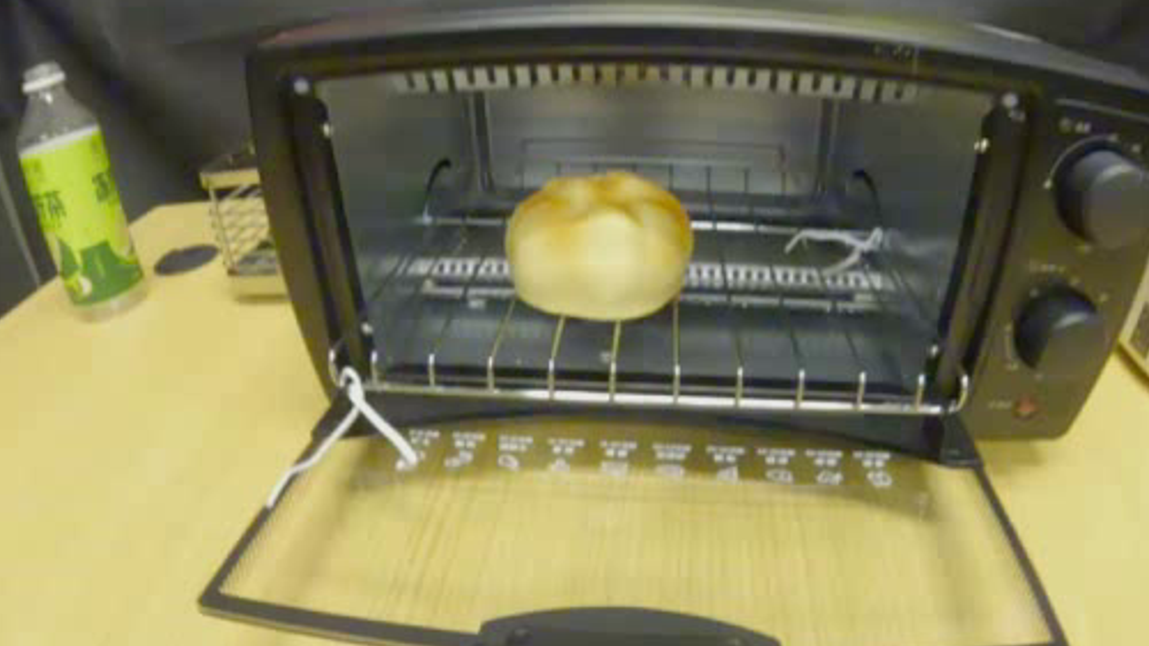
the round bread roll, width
roughly 7.2 cm
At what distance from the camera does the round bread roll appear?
About 26.5 cm.
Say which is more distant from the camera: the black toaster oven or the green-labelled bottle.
That's the green-labelled bottle.
